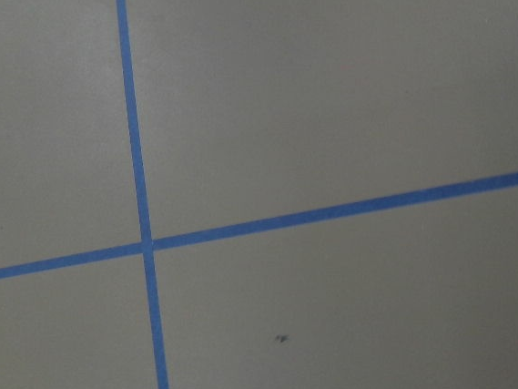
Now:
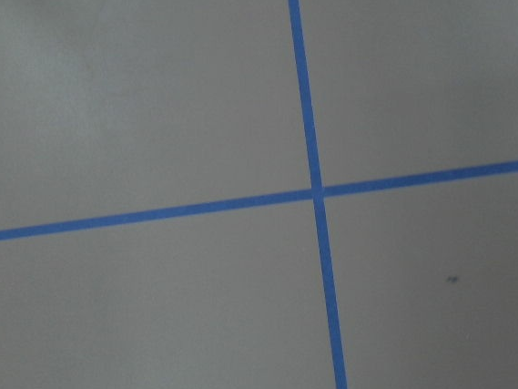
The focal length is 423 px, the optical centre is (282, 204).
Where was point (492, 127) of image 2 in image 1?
[319, 165]
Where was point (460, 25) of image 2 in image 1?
[283, 56]
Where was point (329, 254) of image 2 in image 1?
[158, 312]
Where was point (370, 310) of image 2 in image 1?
[199, 372]
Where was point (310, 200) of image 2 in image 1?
[140, 255]
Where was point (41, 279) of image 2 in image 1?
out of view
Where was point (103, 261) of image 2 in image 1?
out of view
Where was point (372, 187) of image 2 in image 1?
[199, 238]
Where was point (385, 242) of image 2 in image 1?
[212, 298]
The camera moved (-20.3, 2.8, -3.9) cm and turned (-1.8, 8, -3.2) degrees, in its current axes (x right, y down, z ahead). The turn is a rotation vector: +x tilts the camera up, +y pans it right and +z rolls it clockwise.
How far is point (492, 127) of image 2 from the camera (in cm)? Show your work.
Same point in image 1: (319, 165)
Lens distortion: small
Corrected for the turn = (319, 165) rotated by (1.8, -8, 3.2) degrees = (262, 152)
Parallax in x = 262 − 492 = -230 px
Pixels from centre = 262 − 282 = -20 px
Depth = (focal length × move right − pixels from centre × move ahead) / parallax = (423 × (-20.3) − (-20) × (-3.9)) / (-230) = (-8586.9 − 78) / (-230) = -8664.9 / (-230) = 37.7 cm
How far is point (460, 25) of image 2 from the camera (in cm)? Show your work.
Same point in image 1: (283, 56)
Lens distortion: small
Corrected for the turn = (283, 56) rotated by (1.8, -8, 3.2) degrees = (232, 38)
Parallax in x = 232 − 460 = -228 px
Pixels from centre = 232 − 282 = -50 px
Depth = (focal length × move right − pixels from centre × move ahead) / parallax = (423 × (-20.3) − (-50) × (-3.9)) / (-228) = (-8586.9 − 195) / (-228) = -8781.9 / (-228) = 38.5 cm
